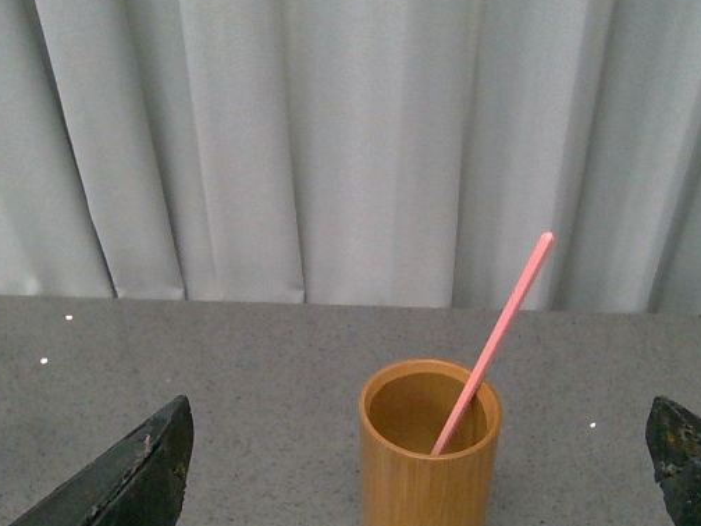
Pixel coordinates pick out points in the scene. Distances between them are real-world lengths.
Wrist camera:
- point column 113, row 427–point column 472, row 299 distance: 413 mm
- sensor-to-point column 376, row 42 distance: 507 mm
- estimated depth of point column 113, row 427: 478 mm
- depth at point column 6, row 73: 537 mm
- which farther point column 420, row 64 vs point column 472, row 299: point column 472, row 299
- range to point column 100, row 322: 617 mm
